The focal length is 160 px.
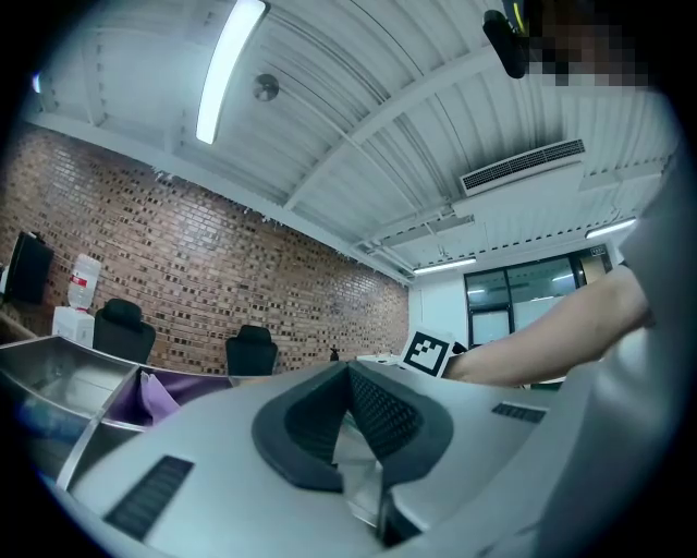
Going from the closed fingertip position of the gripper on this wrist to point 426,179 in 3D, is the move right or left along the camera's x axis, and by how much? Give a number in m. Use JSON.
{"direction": "right", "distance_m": 1.027}

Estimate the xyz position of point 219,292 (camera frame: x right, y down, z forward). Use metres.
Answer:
(-1.535, 0.188, 1.588)

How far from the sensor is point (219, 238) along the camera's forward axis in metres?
1.686

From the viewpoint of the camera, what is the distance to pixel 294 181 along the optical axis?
85.80 inches

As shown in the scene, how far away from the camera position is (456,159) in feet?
5.155

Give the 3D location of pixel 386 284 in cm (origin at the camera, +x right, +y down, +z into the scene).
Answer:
(91.1, 22.7, 426.6)

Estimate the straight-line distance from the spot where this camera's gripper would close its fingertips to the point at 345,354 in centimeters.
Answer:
306.0

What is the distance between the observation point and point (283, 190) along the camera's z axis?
7.684 ft

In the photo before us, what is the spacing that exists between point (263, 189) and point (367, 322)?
3.197 meters

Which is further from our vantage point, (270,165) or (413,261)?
(413,261)

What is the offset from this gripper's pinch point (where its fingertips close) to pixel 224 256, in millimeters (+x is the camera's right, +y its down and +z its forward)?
(-1567, -297, 1596)

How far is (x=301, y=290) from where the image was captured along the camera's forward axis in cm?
242.5

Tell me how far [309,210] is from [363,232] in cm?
117.7

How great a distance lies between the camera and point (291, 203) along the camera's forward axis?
7.633ft

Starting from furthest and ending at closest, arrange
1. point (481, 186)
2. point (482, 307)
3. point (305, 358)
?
point (482, 307) → point (305, 358) → point (481, 186)

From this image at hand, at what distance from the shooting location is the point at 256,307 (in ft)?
6.170

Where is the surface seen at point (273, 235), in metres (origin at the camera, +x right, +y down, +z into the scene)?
(-1.154, -0.602, 2.249)

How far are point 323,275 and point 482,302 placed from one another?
14.662 ft

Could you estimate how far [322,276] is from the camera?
2.784m

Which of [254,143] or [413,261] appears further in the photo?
[413,261]

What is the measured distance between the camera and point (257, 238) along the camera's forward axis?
2.060m

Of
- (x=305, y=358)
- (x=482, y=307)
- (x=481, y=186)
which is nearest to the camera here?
(x=481, y=186)

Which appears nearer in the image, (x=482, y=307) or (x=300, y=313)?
(x=300, y=313)

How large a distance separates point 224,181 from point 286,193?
0.981 meters

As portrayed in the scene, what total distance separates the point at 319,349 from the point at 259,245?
1.813 m

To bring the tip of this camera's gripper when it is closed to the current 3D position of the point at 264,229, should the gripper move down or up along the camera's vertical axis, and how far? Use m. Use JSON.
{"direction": "up", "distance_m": 0.737}

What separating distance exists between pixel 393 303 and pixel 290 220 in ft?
10.857
